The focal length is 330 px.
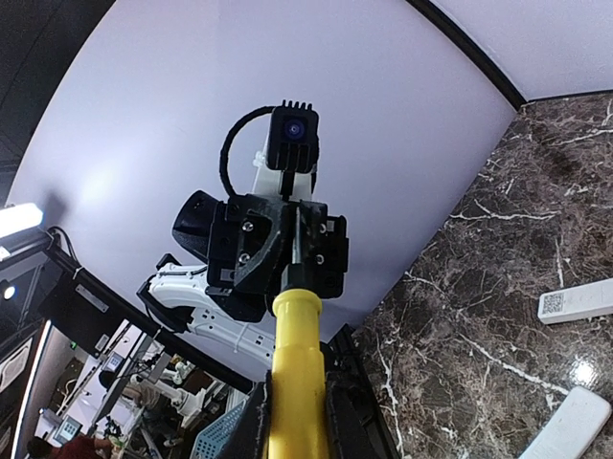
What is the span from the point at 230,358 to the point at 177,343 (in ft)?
0.45

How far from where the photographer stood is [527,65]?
1.782 feet

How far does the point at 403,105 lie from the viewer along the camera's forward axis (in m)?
0.67

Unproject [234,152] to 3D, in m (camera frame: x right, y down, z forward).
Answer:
(-0.126, -0.155, 0.634)

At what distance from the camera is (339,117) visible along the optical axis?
67.1 cm

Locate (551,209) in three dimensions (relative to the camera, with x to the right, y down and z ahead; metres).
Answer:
(0.398, -0.032, 0.409)

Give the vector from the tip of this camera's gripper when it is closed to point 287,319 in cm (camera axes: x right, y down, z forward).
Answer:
(-0.4, -2.1, 1.9)

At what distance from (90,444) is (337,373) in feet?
9.60

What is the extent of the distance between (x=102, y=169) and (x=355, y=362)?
2.278 feet

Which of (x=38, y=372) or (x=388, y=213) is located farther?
(x=38, y=372)

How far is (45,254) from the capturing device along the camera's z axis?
2.138 ft

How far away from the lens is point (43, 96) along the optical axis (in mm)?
2109

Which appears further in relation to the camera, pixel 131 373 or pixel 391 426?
pixel 131 373

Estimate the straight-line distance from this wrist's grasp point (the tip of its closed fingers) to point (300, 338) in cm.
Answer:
1.9

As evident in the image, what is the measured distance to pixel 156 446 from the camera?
2.66 metres

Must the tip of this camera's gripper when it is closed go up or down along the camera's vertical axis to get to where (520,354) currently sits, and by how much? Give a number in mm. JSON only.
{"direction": "down", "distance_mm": 103}

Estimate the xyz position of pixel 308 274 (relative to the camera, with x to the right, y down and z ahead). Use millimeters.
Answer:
(5, 18, 131)

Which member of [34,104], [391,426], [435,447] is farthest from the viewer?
[34,104]

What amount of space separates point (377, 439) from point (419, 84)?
0.72 metres

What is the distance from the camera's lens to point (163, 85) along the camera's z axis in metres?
0.62

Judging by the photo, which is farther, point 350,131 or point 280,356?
point 350,131

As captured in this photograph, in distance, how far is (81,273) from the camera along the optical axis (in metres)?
0.69

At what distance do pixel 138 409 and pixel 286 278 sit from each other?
3448 millimetres

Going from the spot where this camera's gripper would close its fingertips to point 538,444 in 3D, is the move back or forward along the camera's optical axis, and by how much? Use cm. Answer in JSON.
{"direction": "forward", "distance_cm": 12.2}

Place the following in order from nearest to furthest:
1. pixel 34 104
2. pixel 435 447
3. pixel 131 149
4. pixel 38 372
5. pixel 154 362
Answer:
1. pixel 435 447
2. pixel 131 149
3. pixel 154 362
4. pixel 34 104
5. pixel 38 372

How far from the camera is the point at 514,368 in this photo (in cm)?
32.0

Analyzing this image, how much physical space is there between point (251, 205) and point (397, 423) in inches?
16.46
